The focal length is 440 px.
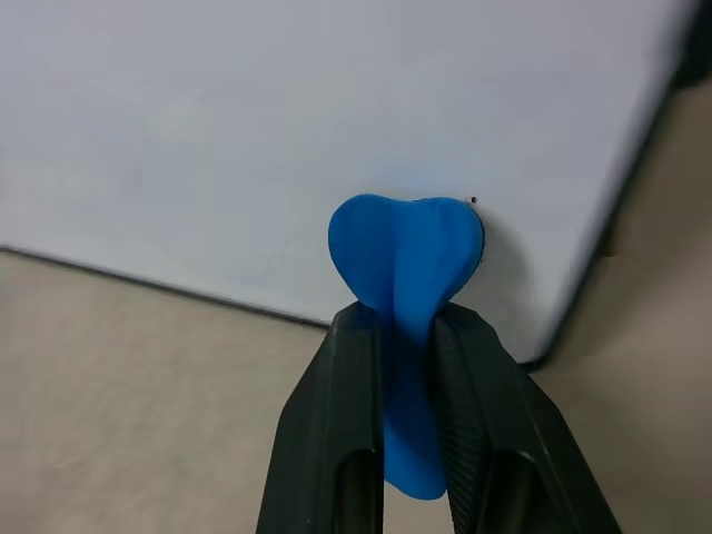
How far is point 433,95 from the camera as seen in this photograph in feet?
0.295

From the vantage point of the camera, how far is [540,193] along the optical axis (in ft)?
0.318

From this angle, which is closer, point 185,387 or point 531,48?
point 531,48

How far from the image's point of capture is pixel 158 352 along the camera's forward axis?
0.516 ft

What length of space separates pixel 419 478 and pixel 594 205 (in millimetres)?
70

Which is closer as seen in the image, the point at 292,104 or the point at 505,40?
the point at 505,40

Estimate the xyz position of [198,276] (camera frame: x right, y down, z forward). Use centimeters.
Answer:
(-5.5, 0.4, 15.9)

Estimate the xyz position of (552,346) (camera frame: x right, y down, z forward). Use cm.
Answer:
(6.0, 2.4, 12.9)

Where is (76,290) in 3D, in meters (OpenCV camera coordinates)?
(-0.109, 0.010, 0.174)

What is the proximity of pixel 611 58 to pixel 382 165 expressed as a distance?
49mm

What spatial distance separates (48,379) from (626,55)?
197 mm

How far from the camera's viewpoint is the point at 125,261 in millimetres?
168

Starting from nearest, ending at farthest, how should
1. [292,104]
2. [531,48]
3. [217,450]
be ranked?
[531,48], [292,104], [217,450]

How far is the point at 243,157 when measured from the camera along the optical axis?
114 millimetres

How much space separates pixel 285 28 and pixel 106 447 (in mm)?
142

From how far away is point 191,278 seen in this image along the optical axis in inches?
6.35

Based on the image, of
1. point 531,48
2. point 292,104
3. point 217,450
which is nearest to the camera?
point 531,48

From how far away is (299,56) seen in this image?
0.302 ft

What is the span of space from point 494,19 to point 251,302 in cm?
11.7

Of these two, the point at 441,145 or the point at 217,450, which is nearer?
the point at 441,145

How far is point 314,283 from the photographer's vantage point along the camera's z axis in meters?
0.141

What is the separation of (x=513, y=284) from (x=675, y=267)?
6.5cm

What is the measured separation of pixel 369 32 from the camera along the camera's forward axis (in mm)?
85
